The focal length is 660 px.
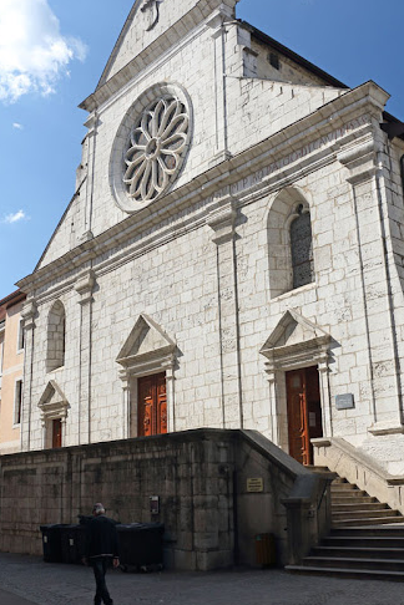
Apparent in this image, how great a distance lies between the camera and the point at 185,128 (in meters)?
22.3

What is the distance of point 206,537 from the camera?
37.3 ft

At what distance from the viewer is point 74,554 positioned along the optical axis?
13.9 m

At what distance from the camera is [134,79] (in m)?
25.1

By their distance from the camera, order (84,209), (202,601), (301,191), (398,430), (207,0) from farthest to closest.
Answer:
(84,209), (207,0), (301,191), (398,430), (202,601)

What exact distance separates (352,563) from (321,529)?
1.20 metres

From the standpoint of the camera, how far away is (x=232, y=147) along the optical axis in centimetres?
1971

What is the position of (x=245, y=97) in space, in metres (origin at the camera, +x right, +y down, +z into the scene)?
(1.26, -6.01, 19.63)

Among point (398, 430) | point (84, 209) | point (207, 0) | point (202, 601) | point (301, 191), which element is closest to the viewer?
point (202, 601)

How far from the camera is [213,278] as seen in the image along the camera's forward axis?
19.1 metres

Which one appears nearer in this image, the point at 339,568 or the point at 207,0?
the point at 339,568

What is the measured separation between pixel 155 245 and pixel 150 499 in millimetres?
10842

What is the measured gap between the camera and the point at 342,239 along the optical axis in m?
15.9

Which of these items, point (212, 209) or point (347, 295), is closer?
point (347, 295)

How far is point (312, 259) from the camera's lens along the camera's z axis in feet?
56.7

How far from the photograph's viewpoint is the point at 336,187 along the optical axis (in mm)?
16400

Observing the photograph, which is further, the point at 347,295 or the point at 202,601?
the point at 347,295

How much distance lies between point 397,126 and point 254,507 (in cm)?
967

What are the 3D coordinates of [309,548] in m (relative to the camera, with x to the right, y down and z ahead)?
(1.76, 4.01, 10.67)

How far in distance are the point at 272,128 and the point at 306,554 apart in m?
11.8

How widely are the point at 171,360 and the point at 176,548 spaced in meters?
8.39

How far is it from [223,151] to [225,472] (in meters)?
10.8

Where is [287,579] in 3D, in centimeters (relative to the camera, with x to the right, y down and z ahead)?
(127, 413, 975)
